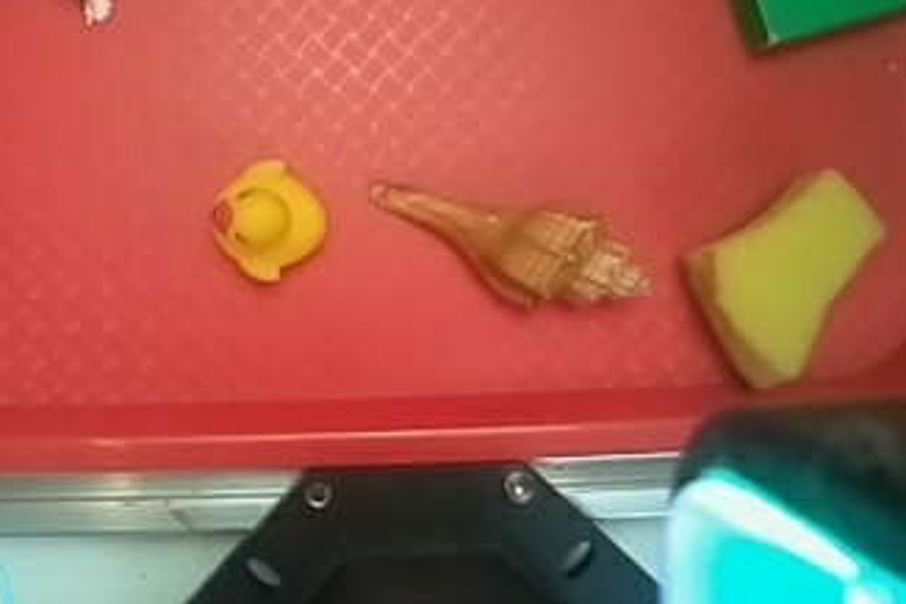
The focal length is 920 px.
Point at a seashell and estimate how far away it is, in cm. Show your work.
Position in the image: (525, 242)
Opposite edges: (501, 297), (513, 212)
Span in pixels = √((513 - 501)² + (297 - 212)²) = 86 px
True span ≈ 2.6 cm
Distance = focal length · true span / span in pixels = 920 · 2.6 / 86 = 27.8 cm
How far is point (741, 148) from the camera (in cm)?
29.3
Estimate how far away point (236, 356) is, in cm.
28.4
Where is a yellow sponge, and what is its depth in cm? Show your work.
Position in the image: (788, 275)
Opposite edges: (715, 334), (883, 222)
Span in pixels = √((883 - 715)² + (334 - 222)²) = 202 px
True span ≈ 6.4 cm
Distance = focal length · true span / span in pixels = 920 · 6.4 / 202 = 29.1 cm
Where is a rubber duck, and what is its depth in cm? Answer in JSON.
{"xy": [264, 220], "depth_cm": 27.6}
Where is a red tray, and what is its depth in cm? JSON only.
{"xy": [336, 403], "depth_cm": 28.4}
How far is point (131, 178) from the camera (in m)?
0.288
